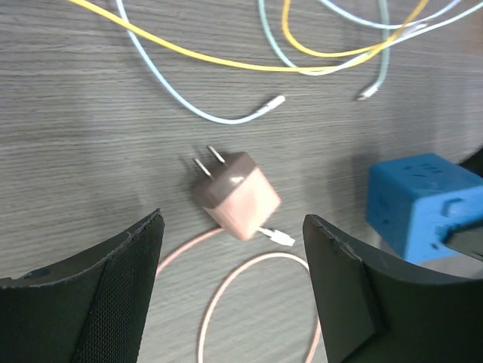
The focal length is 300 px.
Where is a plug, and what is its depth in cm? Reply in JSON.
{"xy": [235, 194], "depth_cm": 18.2}
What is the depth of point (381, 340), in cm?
7.2
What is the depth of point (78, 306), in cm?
6.9
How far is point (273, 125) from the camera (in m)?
0.227
